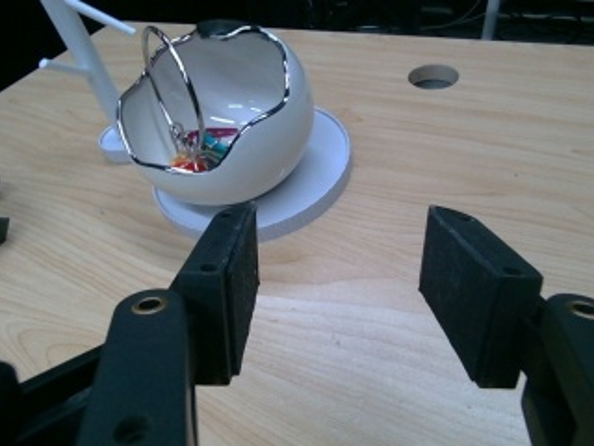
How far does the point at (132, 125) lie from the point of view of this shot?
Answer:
That's 29.0 cm.
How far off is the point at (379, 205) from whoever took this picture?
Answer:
The camera is 29.8 cm from the point at (379, 205).
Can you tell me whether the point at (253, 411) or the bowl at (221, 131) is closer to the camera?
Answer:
It looks like the point at (253, 411) is nearer.
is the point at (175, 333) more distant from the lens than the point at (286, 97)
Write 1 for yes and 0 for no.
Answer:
0
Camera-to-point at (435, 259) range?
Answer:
That's 9.7 cm.
